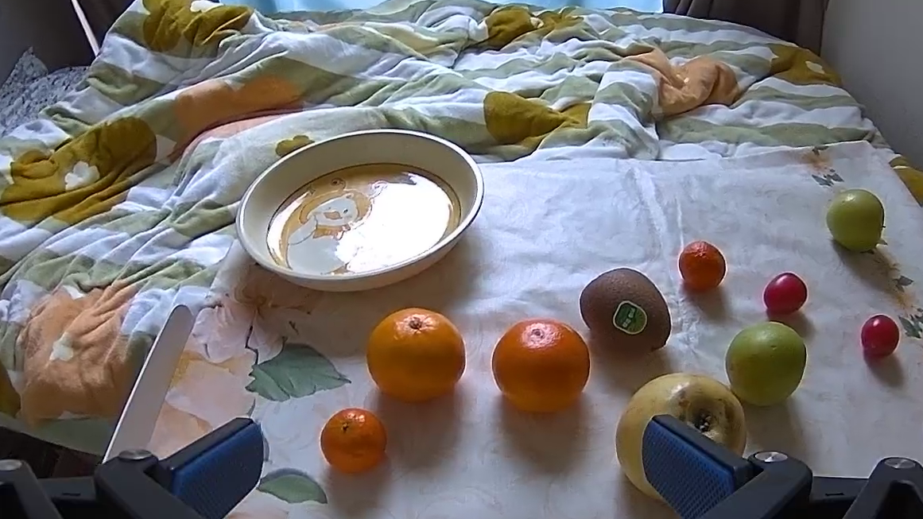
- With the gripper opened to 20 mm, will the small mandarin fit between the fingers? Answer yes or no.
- No.
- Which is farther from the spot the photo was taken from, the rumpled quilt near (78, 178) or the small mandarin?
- The rumpled quilt.
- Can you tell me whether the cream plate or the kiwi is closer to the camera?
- The kiwi.
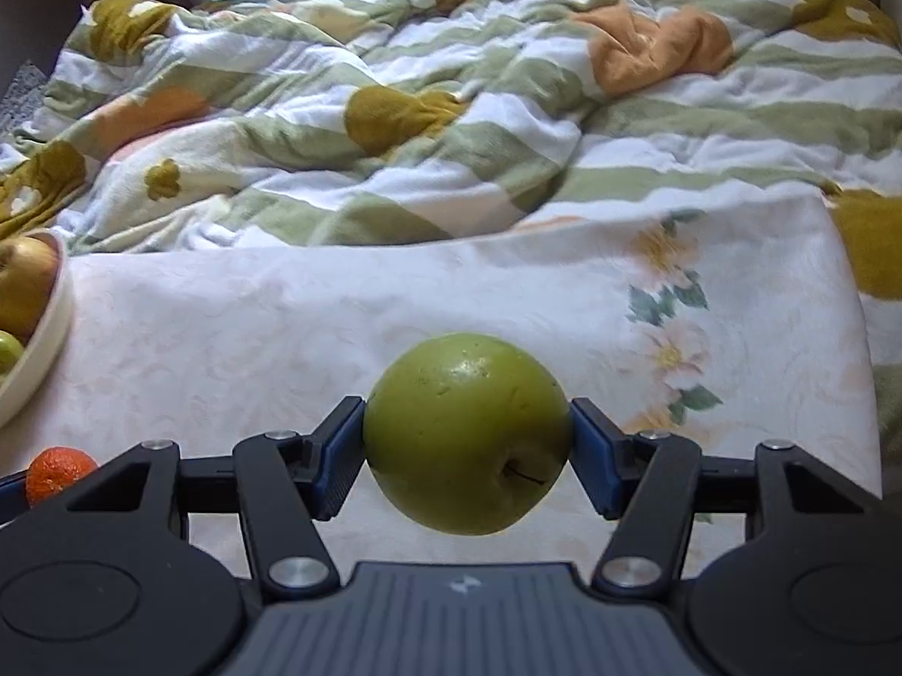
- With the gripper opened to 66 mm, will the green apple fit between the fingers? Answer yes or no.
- Yes.
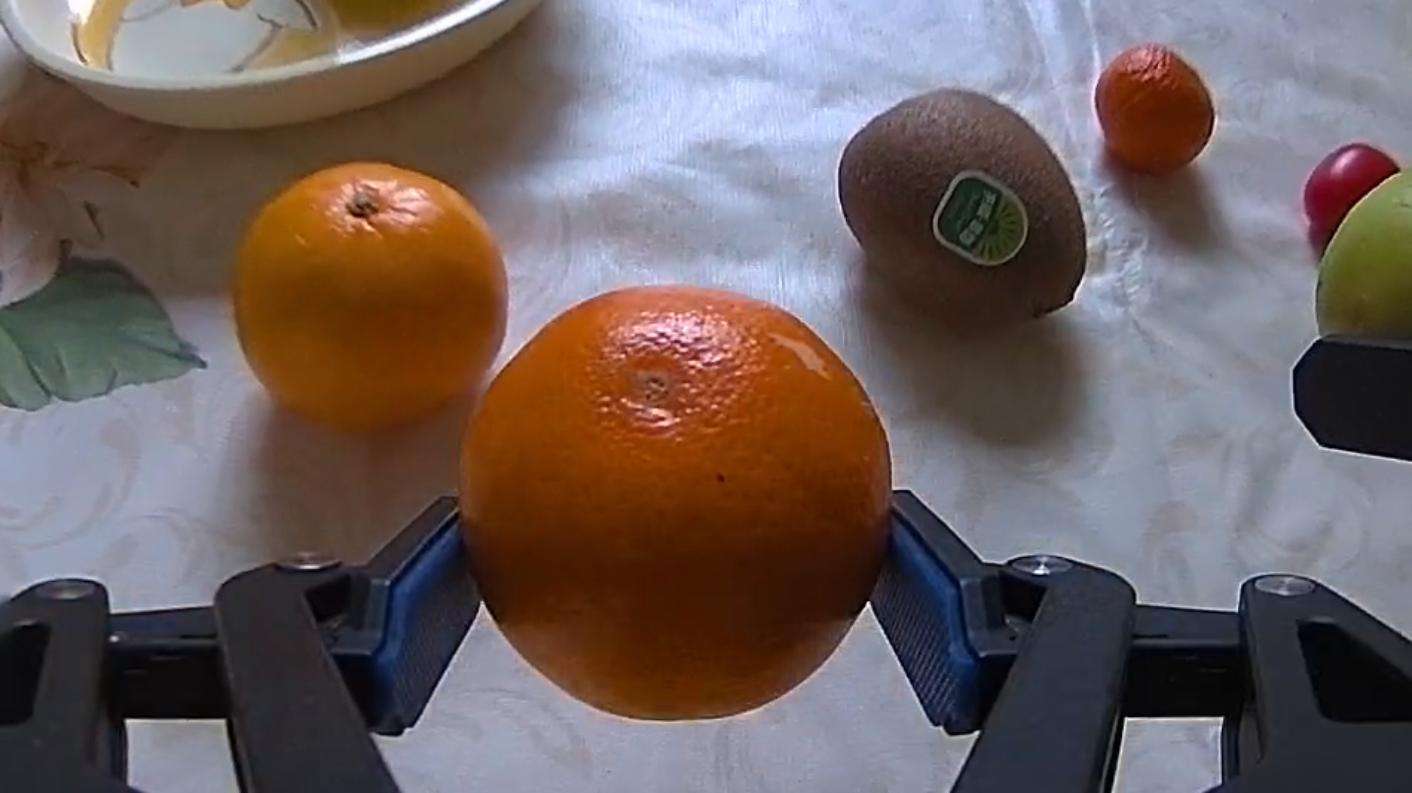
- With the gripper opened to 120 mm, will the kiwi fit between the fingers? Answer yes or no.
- Yes.
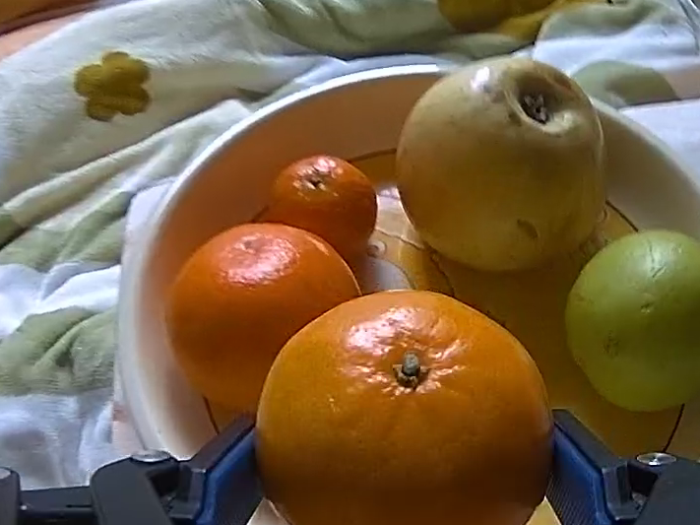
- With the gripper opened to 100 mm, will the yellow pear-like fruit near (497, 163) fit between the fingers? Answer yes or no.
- Yes.
